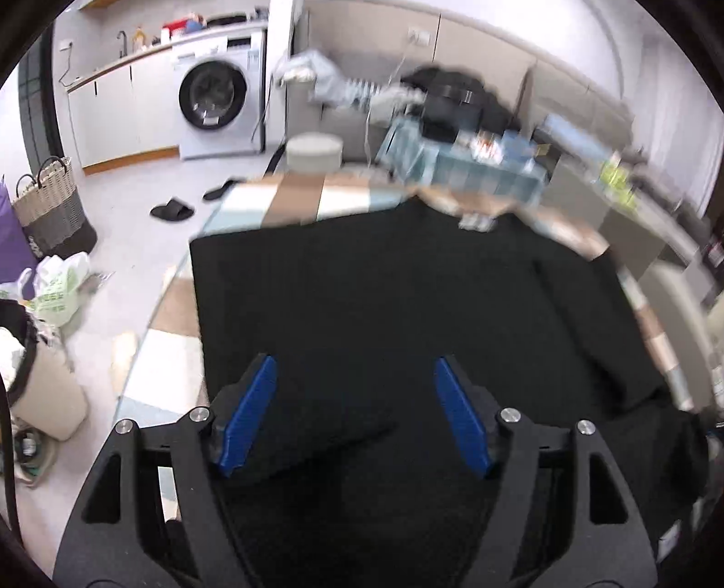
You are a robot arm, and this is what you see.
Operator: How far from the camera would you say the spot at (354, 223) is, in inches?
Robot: 13.5 inches.
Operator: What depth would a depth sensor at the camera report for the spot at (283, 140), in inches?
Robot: 58.8 inches.
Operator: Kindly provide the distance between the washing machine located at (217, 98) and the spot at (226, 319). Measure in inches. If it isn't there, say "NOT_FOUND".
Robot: 70.0 inches.
